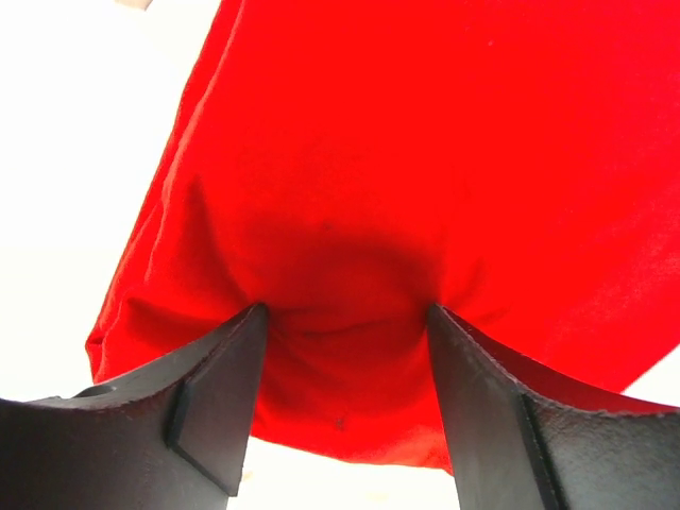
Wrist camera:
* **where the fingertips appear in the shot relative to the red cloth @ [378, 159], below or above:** below
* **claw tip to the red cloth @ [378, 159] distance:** 58 millimetres
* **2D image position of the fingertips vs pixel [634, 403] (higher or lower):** higher
